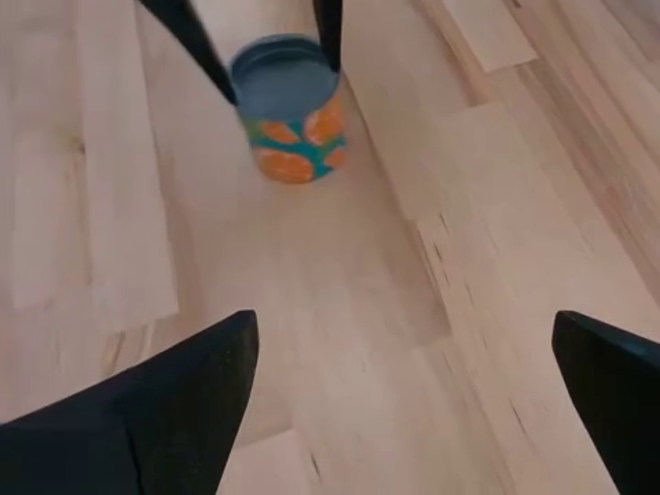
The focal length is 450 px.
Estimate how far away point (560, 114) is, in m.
0.30
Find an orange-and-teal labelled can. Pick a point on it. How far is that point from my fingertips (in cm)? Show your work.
Where the fingertips would meet: at (416, 327), depth ≈ 10.9 cm
Orange-and-teal labelled can: at (286, 81), depth ≈ 24.9 cm
Forward = object depth - fingertip depth = 24.9 - 10.9 = 14.0 cm
Right of the fingertips ≈ -5.8 cm
Down from the fingertips ≈ -11.3 cm
Straight-line distance = √(forward² + right² + down²) = √(14.0² + (-5.8)² + (-11.3)²) = 18.9 cm
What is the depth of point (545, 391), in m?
0.23
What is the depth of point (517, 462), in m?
0.21
